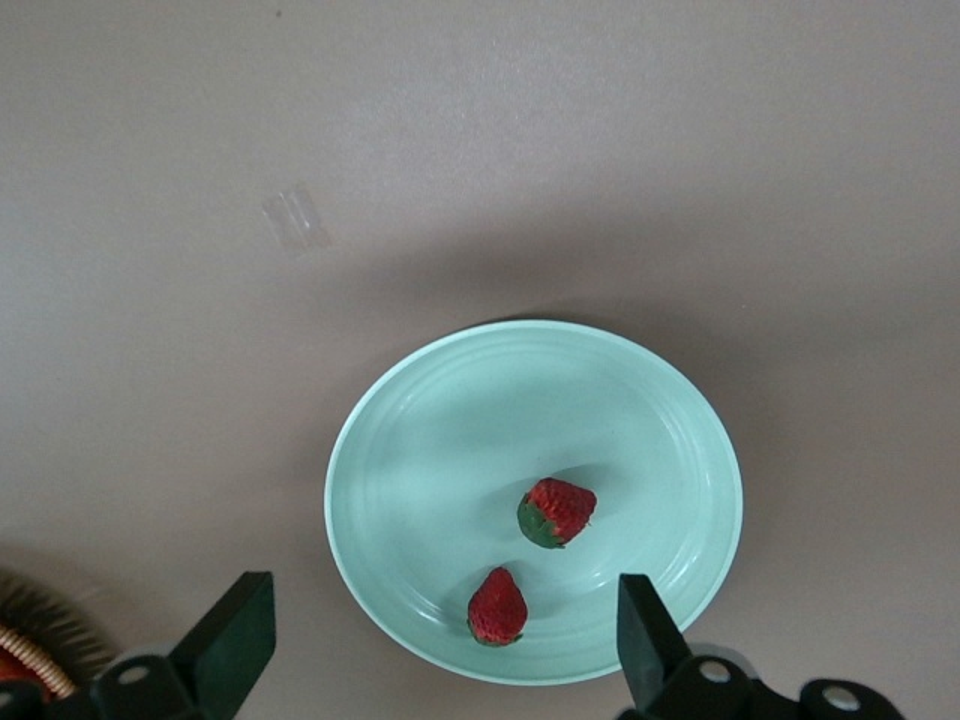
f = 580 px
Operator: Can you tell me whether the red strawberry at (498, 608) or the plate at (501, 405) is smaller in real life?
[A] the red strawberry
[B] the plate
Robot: A
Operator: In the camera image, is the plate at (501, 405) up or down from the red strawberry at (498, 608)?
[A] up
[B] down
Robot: A
